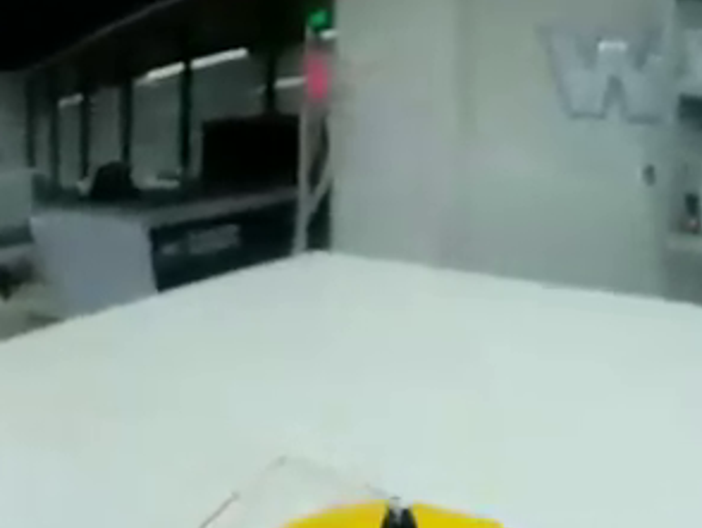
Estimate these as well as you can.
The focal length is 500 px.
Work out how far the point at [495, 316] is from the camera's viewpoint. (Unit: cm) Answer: 65.2 centimetres
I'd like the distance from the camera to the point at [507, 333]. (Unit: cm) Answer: 58.9 centimetres
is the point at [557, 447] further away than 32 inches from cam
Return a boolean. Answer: False
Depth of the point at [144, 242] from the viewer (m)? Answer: 1.954 metres
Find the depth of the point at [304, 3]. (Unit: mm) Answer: 3128 millimetres
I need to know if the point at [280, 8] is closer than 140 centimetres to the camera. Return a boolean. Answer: False
